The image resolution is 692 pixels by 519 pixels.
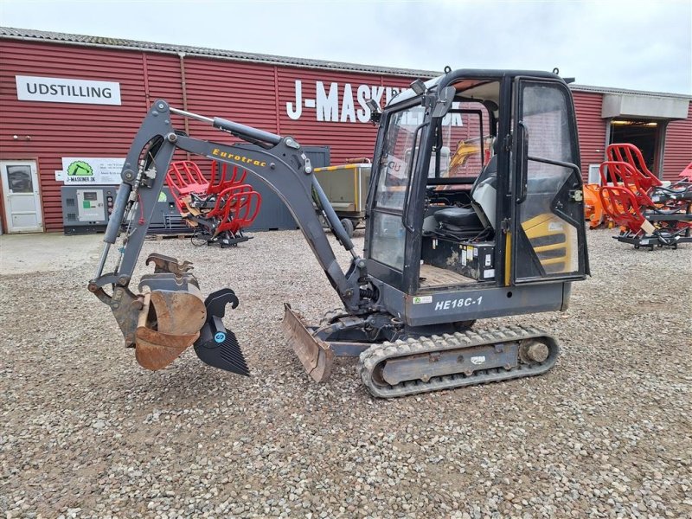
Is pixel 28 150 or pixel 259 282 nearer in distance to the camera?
pixel 259 282

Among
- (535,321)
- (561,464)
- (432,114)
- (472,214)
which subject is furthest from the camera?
(535,321)

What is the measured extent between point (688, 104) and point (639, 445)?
79.0 ft

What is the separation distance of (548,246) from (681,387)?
5.17ft

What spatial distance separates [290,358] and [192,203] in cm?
849

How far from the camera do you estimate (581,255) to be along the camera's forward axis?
4.07m

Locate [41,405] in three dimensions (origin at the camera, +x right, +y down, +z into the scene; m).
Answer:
(-2.35, 1.13, 3.64)

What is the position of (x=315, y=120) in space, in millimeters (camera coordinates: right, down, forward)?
(-1085, -4907, 16656)

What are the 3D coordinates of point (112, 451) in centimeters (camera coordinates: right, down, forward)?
(-151, 124, 304)

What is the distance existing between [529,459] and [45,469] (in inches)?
116

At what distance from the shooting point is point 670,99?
20.8m

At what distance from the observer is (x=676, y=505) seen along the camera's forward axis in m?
2.50

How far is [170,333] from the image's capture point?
3531mm

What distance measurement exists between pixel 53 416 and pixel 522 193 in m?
3.95

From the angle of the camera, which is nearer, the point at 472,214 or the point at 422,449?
the point at 422,449

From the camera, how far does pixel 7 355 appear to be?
15.3 feet

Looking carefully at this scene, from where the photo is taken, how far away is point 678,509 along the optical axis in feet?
8.12

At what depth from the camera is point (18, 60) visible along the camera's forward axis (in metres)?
13.4

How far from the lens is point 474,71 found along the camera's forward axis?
12.1 ft

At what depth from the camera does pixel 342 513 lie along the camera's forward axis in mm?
2477

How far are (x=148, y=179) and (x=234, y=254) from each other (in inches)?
285

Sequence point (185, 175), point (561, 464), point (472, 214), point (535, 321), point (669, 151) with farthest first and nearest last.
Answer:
1. point (669, 151)
2. point (185, 175)
3. point (535, 321)
4. point (472, 214)
5. point (561, 464)

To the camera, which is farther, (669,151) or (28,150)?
(669,151)
